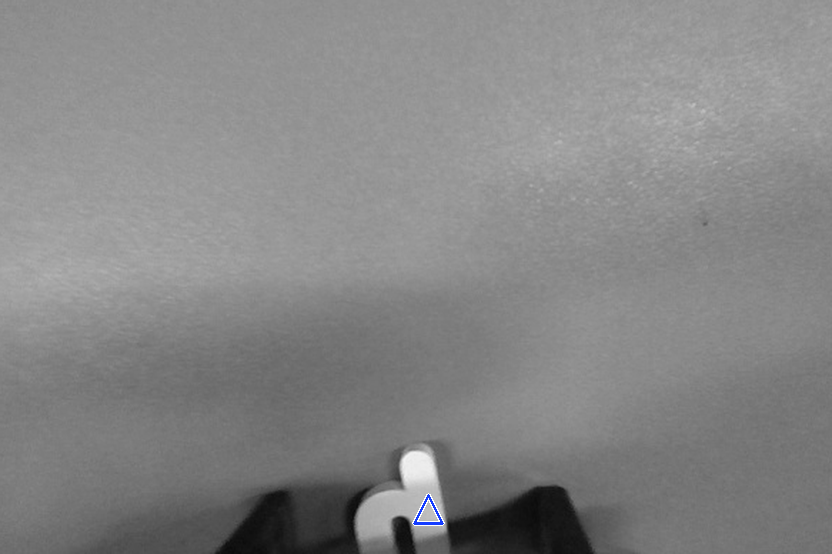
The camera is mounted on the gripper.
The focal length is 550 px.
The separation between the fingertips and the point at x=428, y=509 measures 2.4 cm.
